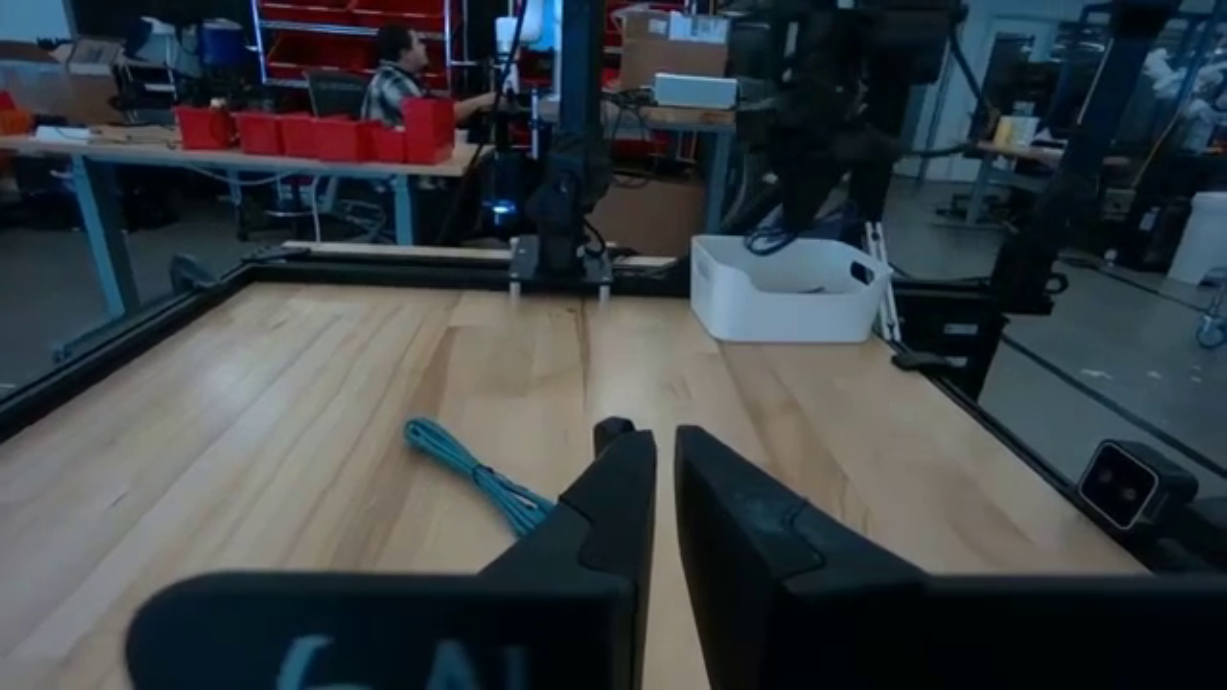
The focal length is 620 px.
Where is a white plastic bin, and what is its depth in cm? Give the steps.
Location: (781, 298)
Edges: (691, 287), (882, 295)
Size in pixels = sqrt((882 - 691)^2 + (295 - 287)^2) = 191 px
True size: about 20.4 cm
Distance from the camera = focal length * true size / size in pixels = 620 * 20.4 / 191 = 66.2 cm
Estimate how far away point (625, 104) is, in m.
2.266
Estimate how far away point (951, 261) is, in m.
3.931
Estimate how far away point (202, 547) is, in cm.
33.2
